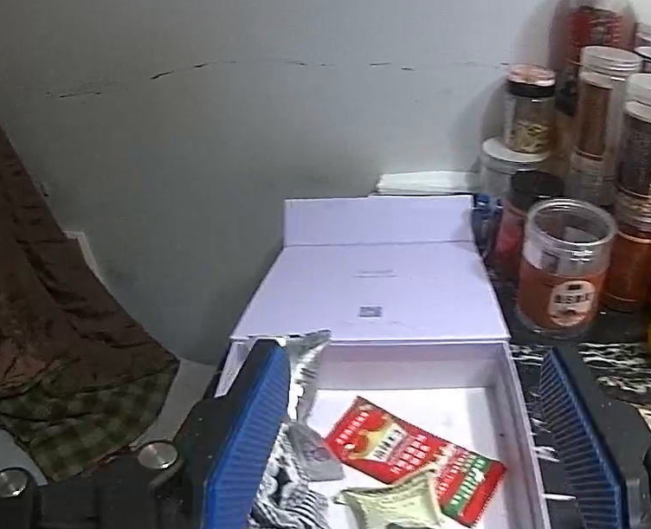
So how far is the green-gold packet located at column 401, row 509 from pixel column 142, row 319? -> It comes to 29.7 inches.
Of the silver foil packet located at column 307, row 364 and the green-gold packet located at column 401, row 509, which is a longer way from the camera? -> the silver foil packet
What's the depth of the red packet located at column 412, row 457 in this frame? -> 14.7 inches from the camera.
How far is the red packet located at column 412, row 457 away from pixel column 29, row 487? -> Close to 13.3 inches.
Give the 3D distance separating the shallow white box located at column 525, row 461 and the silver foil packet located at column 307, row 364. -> Straight line: 6.8 inches.
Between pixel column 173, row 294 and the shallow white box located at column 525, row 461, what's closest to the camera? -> It's the shallow white box located at column 525, row 461.
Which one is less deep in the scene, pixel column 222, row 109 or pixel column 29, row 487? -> pixel column 29, row 487
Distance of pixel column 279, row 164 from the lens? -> 28.1 inches.
